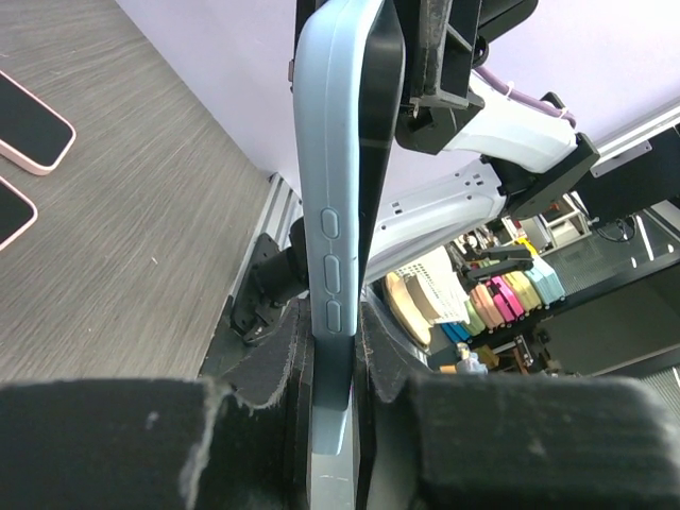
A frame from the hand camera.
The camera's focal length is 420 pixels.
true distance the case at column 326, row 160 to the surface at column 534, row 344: 477.4 centimetres
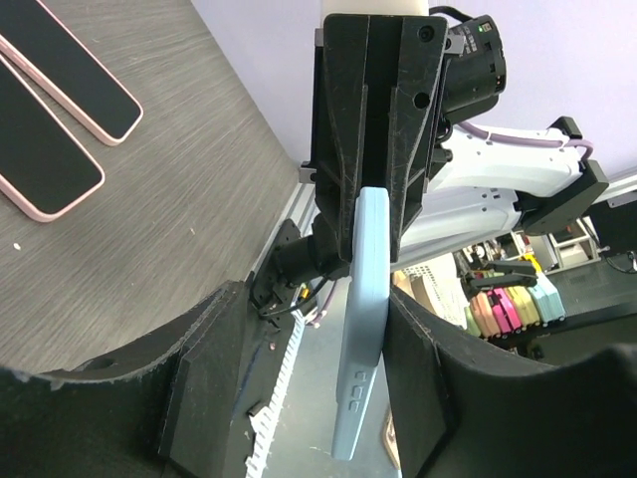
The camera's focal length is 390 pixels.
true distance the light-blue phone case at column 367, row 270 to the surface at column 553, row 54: 69.6 centimetres
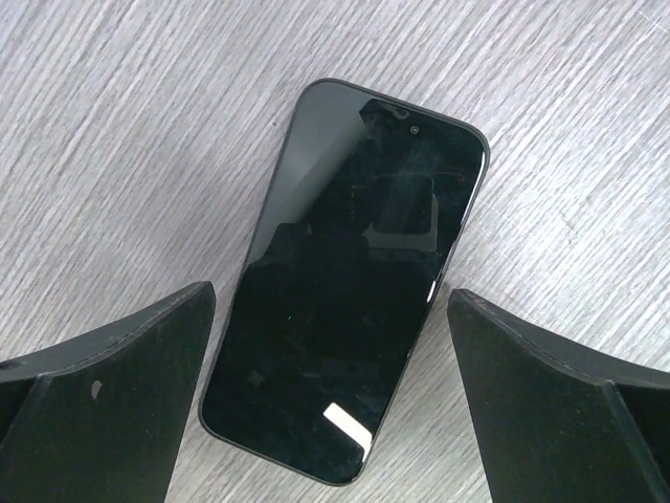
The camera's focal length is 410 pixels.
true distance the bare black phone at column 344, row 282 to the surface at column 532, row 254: 7.1 centimetres
